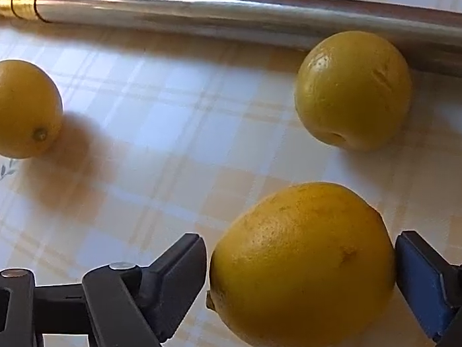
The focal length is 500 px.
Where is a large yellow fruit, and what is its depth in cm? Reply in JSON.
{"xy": [301, 271], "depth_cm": 13.7}
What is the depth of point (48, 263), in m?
0.225
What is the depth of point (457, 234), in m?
0.178
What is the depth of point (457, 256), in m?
0.174
